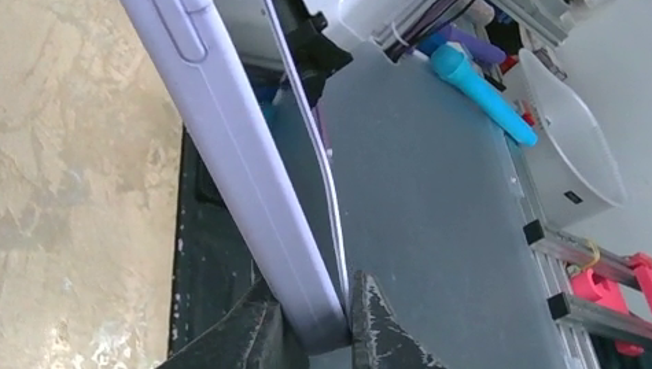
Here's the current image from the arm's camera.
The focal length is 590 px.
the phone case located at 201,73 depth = 88 millimeters
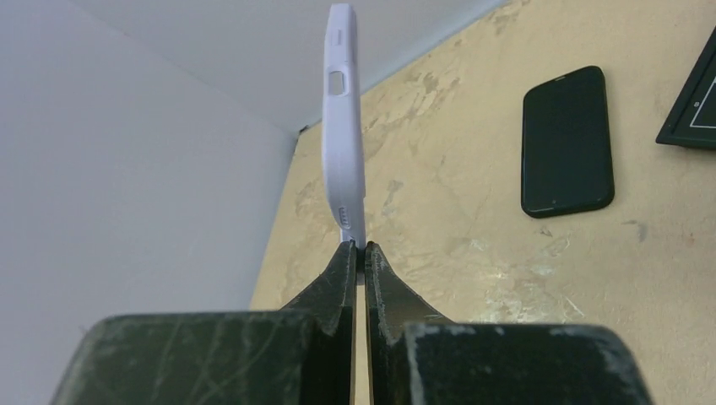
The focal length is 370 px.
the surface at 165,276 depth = 671 millimeters
